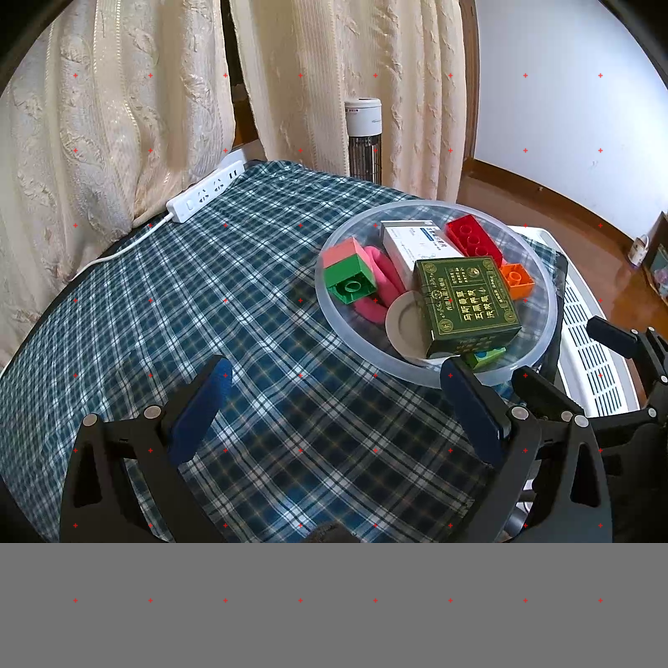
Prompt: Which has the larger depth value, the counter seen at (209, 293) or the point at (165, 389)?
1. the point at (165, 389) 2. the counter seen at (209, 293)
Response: 2. the counter seen at (209, 293)

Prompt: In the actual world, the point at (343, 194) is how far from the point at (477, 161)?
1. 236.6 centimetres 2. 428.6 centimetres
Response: 1. 236.6 centimetres

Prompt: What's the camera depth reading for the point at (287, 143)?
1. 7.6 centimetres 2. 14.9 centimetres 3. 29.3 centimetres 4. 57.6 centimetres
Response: 4. 57.6 centimetres

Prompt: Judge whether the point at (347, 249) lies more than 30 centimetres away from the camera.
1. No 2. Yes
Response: 1. No

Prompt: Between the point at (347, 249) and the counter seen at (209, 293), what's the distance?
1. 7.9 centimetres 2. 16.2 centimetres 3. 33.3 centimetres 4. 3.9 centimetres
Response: 2. 16.2 centimetres

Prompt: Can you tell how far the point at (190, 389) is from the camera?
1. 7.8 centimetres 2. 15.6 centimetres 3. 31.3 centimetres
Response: 1. 7.8 centimetres

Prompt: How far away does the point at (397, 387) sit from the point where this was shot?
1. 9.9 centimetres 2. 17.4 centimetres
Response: 2. 17.4 centimetres

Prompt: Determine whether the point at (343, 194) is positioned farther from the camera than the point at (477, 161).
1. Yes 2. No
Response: 2. No

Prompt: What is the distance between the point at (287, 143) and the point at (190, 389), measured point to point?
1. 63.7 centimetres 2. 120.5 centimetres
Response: 1. 63.7 centimetres

